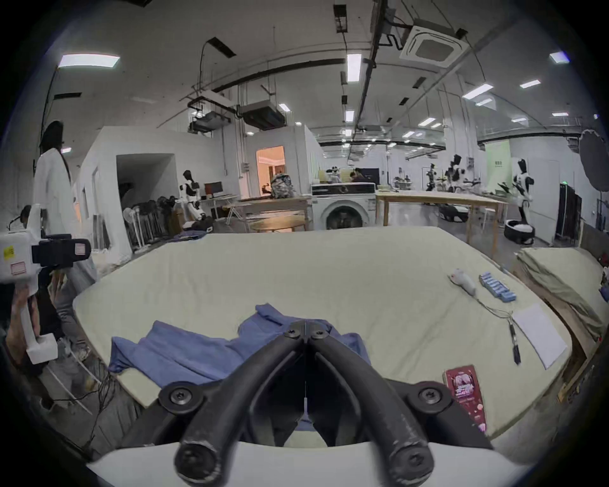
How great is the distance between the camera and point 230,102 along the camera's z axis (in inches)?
142.72

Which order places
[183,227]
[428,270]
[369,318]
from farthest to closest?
[183,227]
[428,270]
[369,318]

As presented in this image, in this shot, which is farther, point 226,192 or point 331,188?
point 226,192

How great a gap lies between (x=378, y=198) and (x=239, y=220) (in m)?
4.554

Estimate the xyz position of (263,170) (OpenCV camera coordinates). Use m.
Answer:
(-1.610, -2.874, 6.590)

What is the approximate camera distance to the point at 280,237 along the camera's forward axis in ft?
3.678

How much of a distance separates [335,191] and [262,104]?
15.803 feet

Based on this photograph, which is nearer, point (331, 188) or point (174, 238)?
point (174, 238)

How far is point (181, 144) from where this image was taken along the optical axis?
13.536ft

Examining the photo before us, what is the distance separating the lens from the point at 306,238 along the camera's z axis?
1.059 metres

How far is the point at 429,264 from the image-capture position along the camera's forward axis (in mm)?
589

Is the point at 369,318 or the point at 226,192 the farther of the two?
the point at 226,192

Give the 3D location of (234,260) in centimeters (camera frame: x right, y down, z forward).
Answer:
(-33.1, 7.8, 81.4)

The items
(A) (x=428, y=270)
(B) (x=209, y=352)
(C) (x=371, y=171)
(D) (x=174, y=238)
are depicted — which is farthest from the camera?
(C) (x=371, y=171)

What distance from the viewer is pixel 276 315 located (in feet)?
1.427

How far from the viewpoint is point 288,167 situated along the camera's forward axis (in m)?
6.290

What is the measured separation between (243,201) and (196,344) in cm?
201.4

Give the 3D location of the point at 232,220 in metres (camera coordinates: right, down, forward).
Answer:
(-2.204, -0.715, 5.178)

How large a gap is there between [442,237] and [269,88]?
8.326 metres

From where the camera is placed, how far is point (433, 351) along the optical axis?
0.262m

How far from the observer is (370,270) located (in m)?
0.618

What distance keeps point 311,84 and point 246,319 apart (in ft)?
27.534

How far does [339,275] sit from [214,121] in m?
6.516
